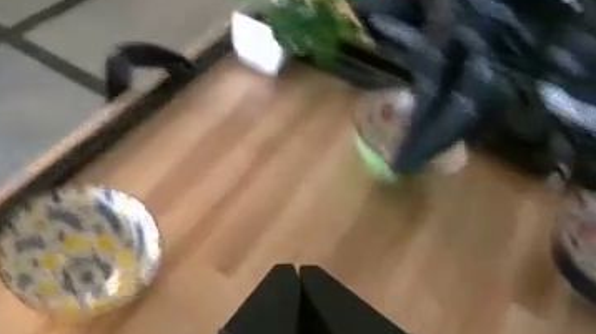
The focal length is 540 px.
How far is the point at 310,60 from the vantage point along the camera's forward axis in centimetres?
72.1

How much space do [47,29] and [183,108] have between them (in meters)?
1.717

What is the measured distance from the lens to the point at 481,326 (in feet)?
1.574

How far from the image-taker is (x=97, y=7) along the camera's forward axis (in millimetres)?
2189

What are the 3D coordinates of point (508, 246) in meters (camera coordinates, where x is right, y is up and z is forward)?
(0.209, -0.081, 0.553)

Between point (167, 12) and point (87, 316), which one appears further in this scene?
point (167, 12)

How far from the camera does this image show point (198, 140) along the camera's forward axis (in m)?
0.578

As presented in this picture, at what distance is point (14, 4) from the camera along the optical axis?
2.107m

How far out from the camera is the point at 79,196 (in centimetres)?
43.2

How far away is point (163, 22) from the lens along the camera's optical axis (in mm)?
2188

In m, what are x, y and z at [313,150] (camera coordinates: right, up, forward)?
(0.016, 0.018, 0.599)

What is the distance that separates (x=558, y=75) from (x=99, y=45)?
1.974 meters

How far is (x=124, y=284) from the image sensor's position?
415 millimetres

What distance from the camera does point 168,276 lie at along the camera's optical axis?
0.452 meters

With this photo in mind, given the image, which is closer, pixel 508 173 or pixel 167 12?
pixel 508 173

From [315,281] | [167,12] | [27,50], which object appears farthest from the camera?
[167,12]

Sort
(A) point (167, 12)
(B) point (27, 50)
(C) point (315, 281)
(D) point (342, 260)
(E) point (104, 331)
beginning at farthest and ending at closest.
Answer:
(A) point (167, 12) > (B) point (27, 50) > (D) point (342, 260) > (E) point (104, 331) > (C) point (315, 281)

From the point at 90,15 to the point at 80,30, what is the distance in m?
0.107

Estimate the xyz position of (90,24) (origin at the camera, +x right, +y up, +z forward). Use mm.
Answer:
(-818, 563, 2097)

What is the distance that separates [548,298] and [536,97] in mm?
285

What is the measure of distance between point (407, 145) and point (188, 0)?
7.153ft

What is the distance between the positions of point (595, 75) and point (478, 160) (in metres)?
0.361

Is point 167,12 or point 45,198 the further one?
point 167,12
